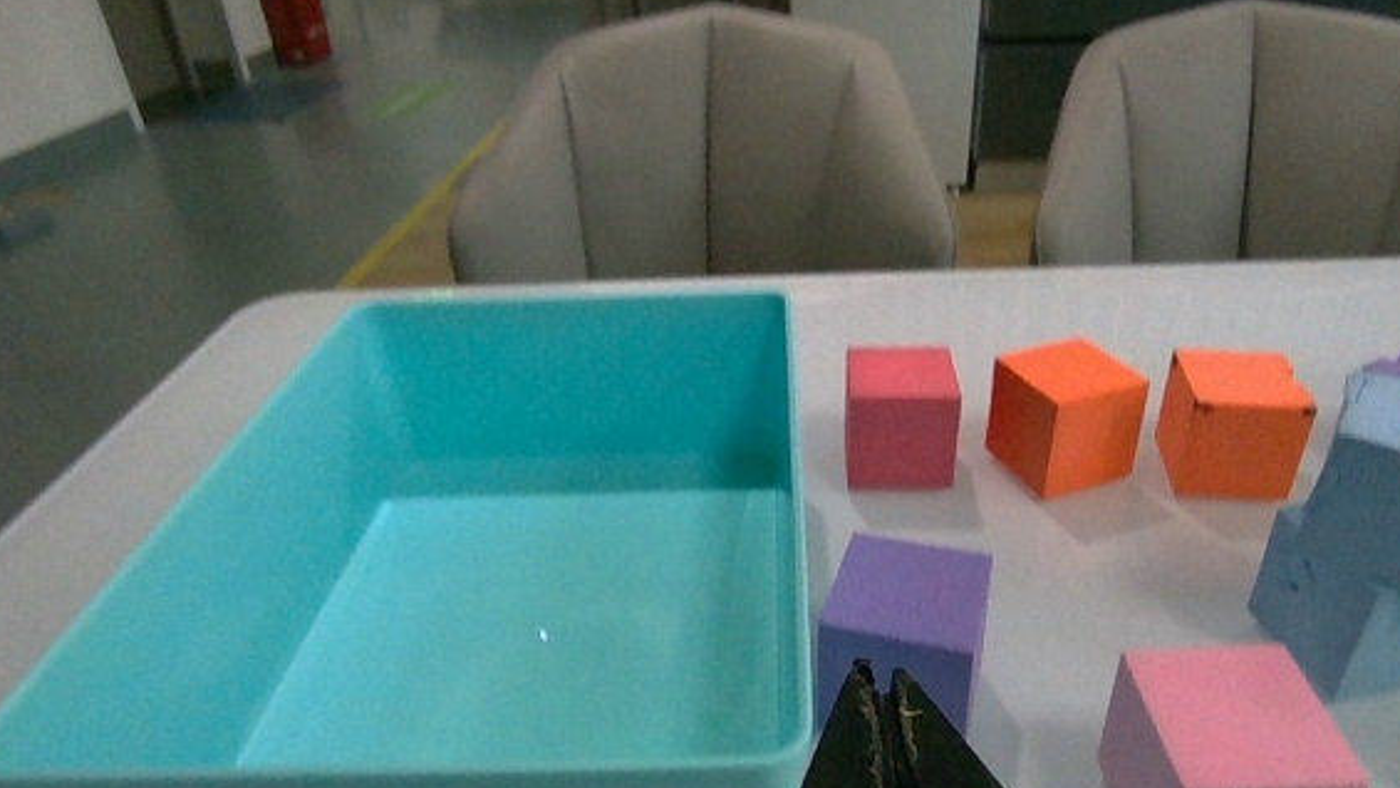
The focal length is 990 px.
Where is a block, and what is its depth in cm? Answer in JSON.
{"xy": [1235, 779], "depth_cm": 30.3}
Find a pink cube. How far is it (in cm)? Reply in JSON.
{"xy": [903, 392], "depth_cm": 51.8}
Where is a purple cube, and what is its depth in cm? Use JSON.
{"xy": [908, 603], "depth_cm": 37.3}
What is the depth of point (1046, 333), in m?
0.712
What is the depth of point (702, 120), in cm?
100.2
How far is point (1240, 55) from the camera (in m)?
0.944
